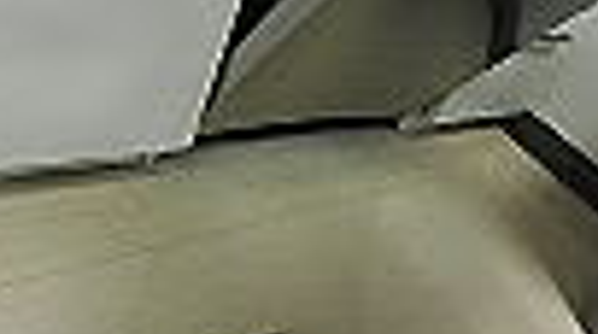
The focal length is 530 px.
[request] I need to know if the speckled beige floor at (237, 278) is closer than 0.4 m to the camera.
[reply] No
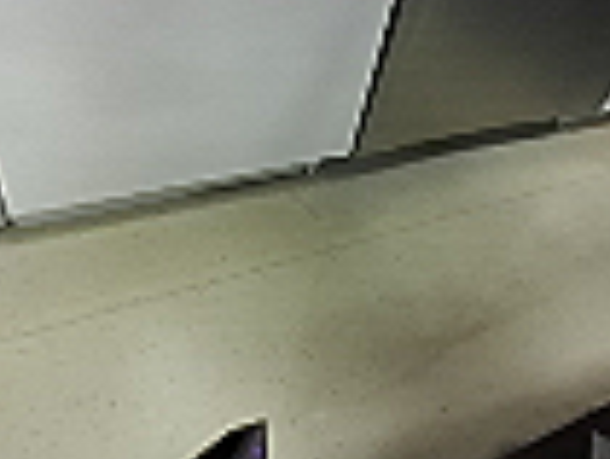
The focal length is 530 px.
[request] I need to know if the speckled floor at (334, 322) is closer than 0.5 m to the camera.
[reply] No
